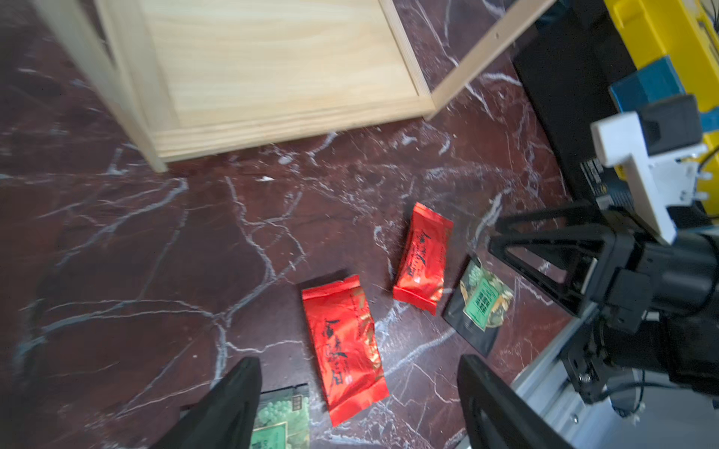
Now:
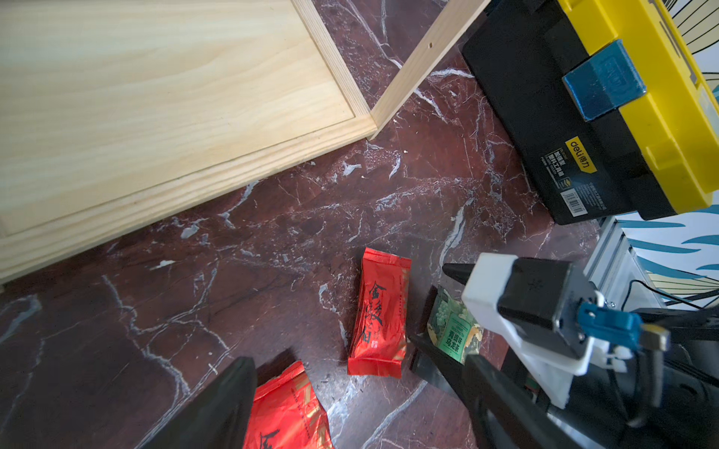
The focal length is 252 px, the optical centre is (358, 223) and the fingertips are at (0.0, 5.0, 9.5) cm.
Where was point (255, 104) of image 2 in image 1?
[345, 72]
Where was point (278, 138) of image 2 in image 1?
[359, 100]
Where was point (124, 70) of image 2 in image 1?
[259, 31]
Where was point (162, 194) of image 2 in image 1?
[277, 123]
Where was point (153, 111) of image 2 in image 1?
[275, 63]
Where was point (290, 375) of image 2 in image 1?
[348, 285]
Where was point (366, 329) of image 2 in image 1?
[411, 265]
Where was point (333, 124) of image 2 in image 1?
[401, 98]
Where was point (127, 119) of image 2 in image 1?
[258, 66]
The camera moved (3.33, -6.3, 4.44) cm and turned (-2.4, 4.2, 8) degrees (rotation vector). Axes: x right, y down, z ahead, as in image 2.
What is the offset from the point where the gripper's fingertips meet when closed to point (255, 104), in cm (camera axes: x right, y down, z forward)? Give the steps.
Same point in image 1: (345, 72)
Lens distortion: small
With the camera's turn undone = (345, 72) rotated by (2.4, -4.2, -8) degrees = (303, 60)
Parallax in x = 303 − 255 = 48 px
Pixels from centre = 303 − 358 = -55 px
Depth = (focal length × move right − pixels from centre × move ahead) ÷ parallax = (252 × 3.33 − (-55) × 4.44) ÷ 48 = (839.16 − (-244.2)) ÷ 48 = 1083.36 ÷ 48 = 22.6 cm
Right of the camera ≈ -9.2 cm
Down from the camera ≈ -10.0 cm
From the fingertips = (right, down, depth) − fingertips = (-9.2, -10.0, 22.6) − (0.0, 5.0, 9.5) = (-9.2, -15.0, 13.1) cm
Between the fingers? no
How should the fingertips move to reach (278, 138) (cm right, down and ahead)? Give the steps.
Same point in image 1: (359, 100)
Lens distortion: small, but non-square pixels can throw off triangulation
Estimated depth ≈ 22.3 cm
Right of the camera ≈ -7.1 cm
Down from the camera ≈ -7.1 cm
From the fingertips = (right, down, depth) − fingertips = (-7.1, -7.1, 22.3) − (0.0, 5.0, 9.5) = (-7.1, -12.1, 12.8) cm
Between the fingers? no
